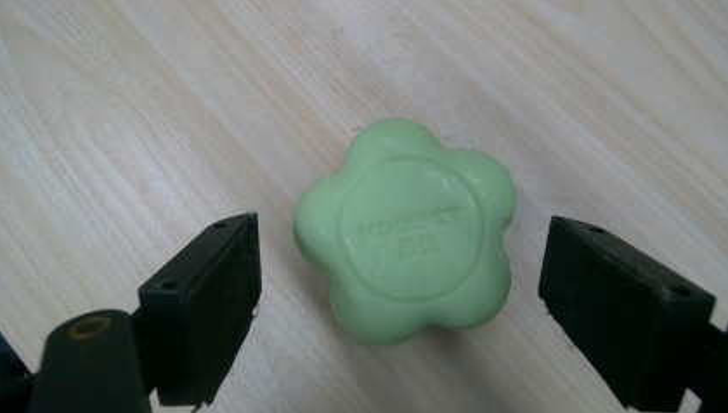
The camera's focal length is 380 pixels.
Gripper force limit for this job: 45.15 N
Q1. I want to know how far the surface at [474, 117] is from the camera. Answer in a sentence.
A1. The camera is 14.2 cm from the surface at [474, 117].

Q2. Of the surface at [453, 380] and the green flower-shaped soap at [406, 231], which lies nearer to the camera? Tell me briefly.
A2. the green flower-shaped soap at [406, 231]

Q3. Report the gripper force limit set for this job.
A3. The gripper force limit is 45.15 N.

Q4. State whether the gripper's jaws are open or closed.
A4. Open

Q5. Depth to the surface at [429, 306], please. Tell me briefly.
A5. Estimated at 10.0 cm.

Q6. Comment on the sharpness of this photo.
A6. The photo is somewhat soft and grainy, with little fine detail.

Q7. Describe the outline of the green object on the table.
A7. Flower-like with five rounded lobes

